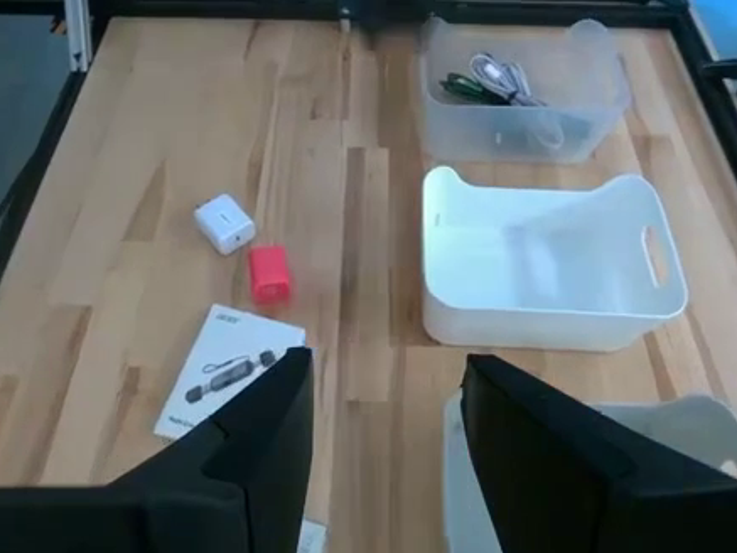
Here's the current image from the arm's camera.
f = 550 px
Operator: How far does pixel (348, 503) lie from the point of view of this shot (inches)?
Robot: 15.7
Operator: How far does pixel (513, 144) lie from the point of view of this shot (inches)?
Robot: 22.0
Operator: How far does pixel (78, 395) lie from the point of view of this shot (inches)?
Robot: 16.9
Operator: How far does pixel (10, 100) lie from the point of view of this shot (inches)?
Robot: 70.6
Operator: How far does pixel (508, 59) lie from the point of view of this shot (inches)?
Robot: 26.1
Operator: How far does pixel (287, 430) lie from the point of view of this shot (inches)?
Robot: 3.0
